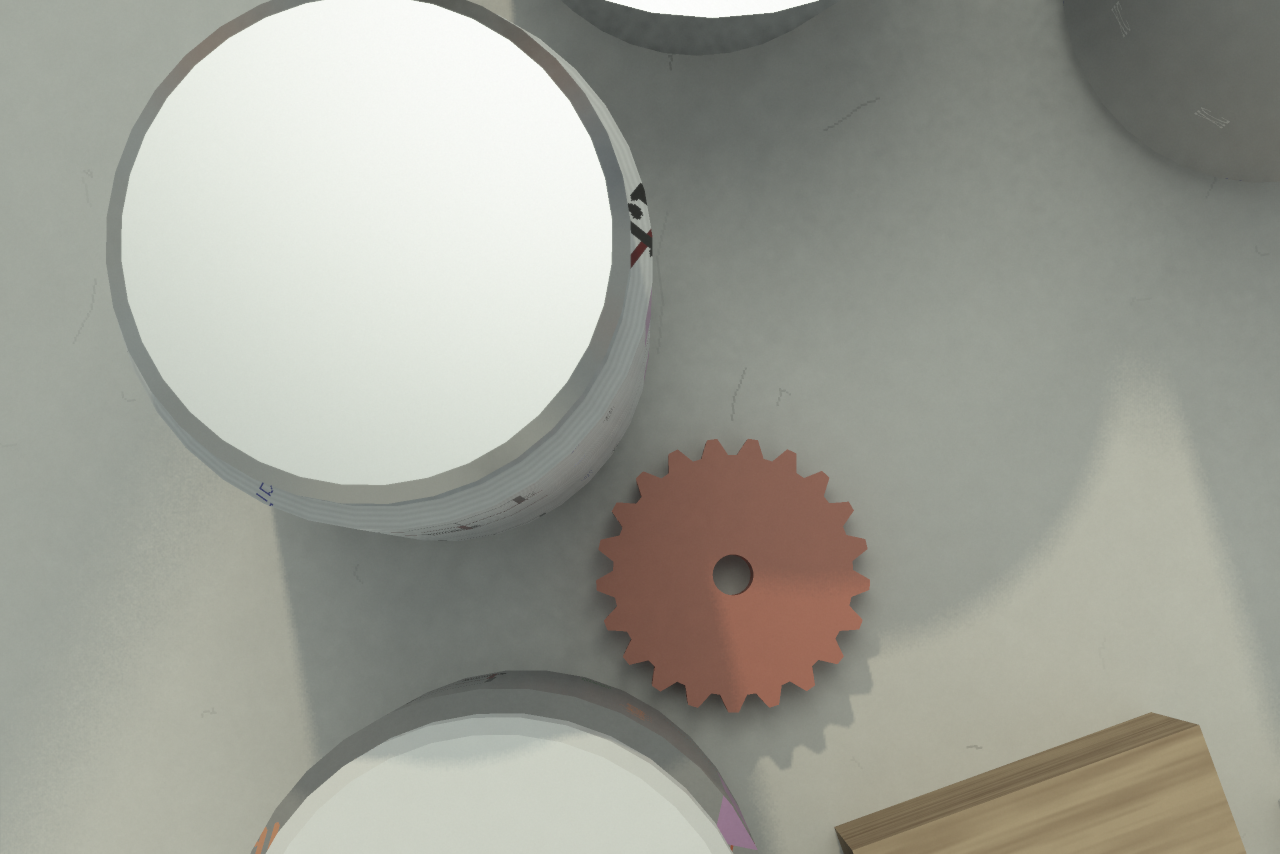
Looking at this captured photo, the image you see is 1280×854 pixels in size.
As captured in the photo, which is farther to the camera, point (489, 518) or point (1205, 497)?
point (1205, 497)

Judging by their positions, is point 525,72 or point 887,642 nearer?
point 525,72

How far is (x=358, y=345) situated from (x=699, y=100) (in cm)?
15.6

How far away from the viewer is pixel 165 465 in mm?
480

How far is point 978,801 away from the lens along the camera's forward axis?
44.1 cm

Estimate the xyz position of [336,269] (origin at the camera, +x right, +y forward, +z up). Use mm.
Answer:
(-33, 339, 17)

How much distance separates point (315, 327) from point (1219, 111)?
0.15 meters

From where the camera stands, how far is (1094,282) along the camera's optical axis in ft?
1.58

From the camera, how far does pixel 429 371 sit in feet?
1.11

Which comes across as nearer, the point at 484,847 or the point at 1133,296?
the point at 484,847

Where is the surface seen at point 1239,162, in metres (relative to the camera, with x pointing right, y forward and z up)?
(0.088, 0.459, 0.039)

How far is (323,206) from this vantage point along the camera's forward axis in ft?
1.11

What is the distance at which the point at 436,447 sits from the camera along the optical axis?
0.34 m

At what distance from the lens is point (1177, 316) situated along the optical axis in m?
0.48

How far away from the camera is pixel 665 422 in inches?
18.91
